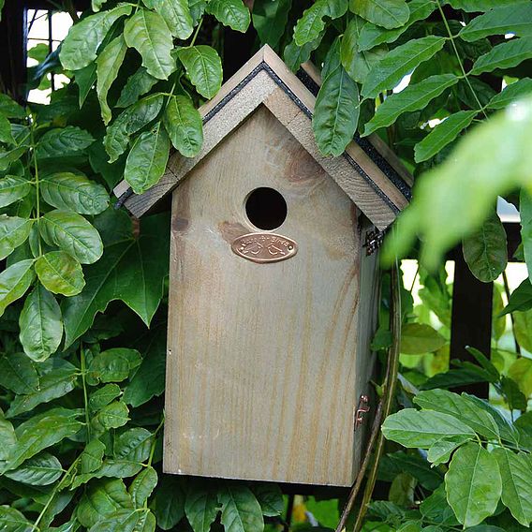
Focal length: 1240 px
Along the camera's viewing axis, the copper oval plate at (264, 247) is 32.7 in out.
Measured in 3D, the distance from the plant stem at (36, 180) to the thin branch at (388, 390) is 11.6 in.
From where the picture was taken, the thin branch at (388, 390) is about 35.5 in away.
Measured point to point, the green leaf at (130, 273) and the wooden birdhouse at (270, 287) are 4.9 in apart.
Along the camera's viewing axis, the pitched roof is 31.8 in out.
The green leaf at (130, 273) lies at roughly 35.6 in from the camera.
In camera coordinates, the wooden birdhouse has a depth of 32.9 in.
